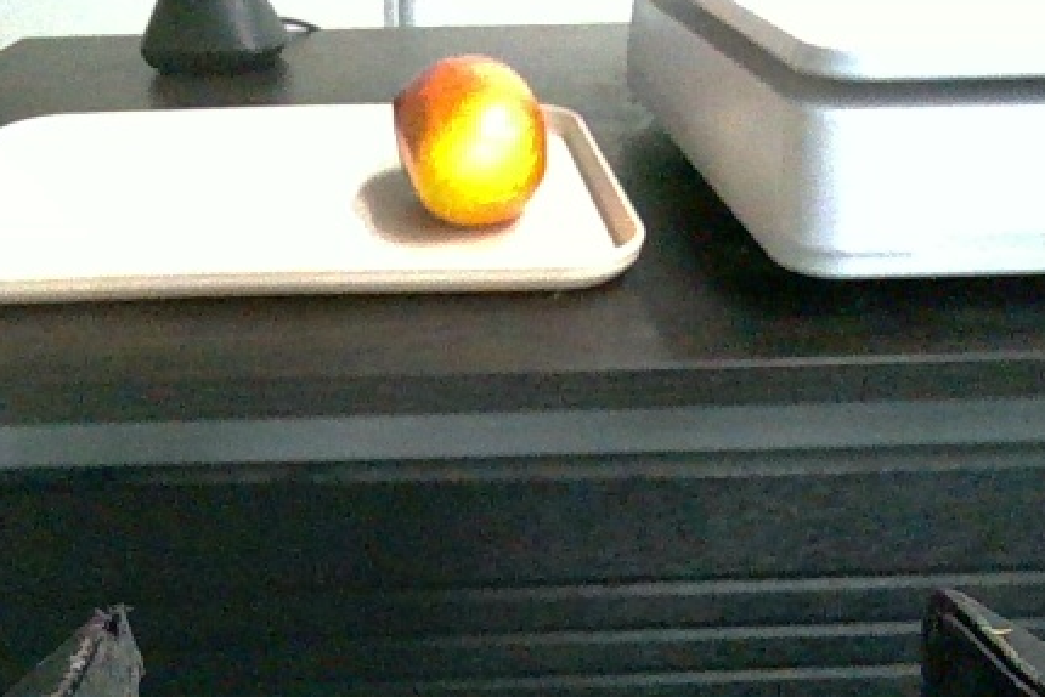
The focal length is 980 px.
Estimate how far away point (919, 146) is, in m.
0.30
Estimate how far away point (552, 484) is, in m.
0.32
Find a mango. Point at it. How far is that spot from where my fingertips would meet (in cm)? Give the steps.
Where the fingertips would meet: pixel (519, 623), depth: about 10.0 cm
Mango: pixel (467, 137), depth: about 37.6 cm
Forward = object depth - fingertip depth = 37.6 - 10.0 = 27.6 cm
Right of the fingertips: about 0.4 cm
Down from the fingertips: about -12.5 cm
Distance = sqrt(forward^2 + right^2 + down^2) = sqrt(27.6^2 + 0.4^2 + (-12.5)^2) = 30.3 cm
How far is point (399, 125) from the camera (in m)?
0.41
